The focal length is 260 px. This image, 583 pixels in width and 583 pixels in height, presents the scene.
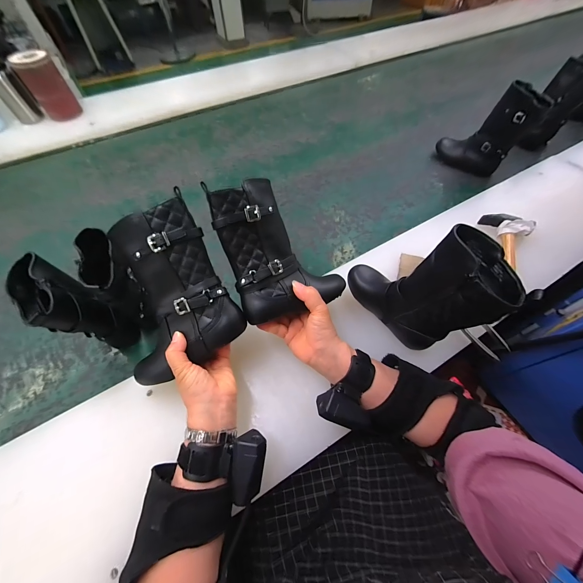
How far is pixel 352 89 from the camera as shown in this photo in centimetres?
106.4

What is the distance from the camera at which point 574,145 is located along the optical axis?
0.813 meters

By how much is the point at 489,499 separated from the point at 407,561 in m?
0.213

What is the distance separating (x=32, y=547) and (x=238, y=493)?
27.5cm

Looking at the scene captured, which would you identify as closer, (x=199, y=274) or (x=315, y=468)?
(x=199, y=274)

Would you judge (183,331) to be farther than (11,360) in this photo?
No

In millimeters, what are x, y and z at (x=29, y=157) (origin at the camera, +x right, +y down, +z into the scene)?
(-832, -426, 815)

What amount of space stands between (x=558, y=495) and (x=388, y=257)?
1.292 feet

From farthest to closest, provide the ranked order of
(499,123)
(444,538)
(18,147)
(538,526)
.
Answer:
(18,147), (499,123), (444,538), (538,526)

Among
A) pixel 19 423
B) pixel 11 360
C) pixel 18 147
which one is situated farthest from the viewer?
pixel 18 147

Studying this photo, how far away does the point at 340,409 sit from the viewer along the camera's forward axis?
1.096ft

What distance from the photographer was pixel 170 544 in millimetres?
253

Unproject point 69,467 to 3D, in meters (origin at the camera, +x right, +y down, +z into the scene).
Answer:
(-0.305, 0.242, 0.353)

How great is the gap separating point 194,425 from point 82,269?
0.256 meters

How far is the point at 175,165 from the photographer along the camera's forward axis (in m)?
0.779

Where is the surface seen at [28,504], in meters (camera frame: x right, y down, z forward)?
(-0.338, 0.274, 0.330)

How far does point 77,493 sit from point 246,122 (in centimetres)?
105.5

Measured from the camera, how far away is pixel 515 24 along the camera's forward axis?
66.11 inches

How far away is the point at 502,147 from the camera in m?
0.684

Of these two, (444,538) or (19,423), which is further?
(19,423)

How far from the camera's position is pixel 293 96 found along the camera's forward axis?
3.404ft

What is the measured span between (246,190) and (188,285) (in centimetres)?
14.4

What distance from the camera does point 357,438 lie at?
16.32 inches
